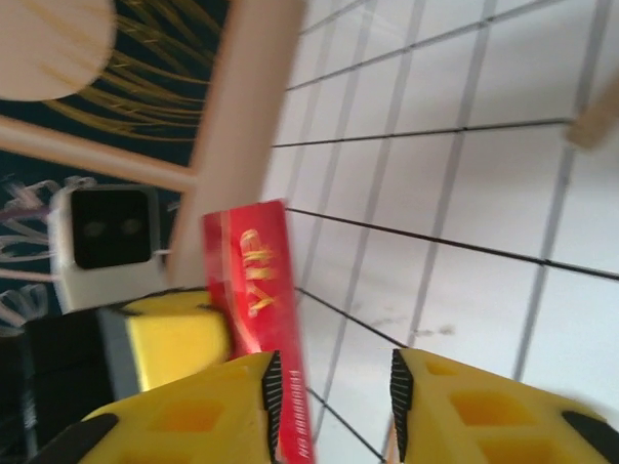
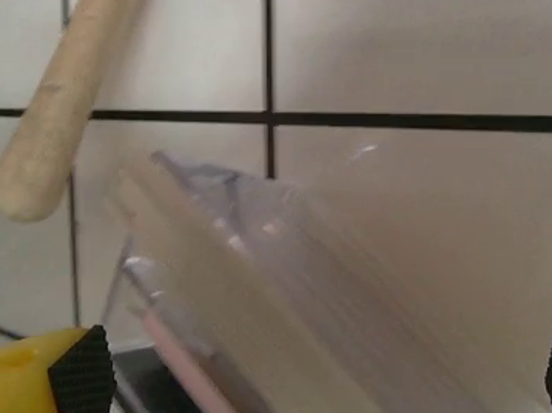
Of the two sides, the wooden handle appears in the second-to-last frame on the right.
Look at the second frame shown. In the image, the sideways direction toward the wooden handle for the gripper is left.
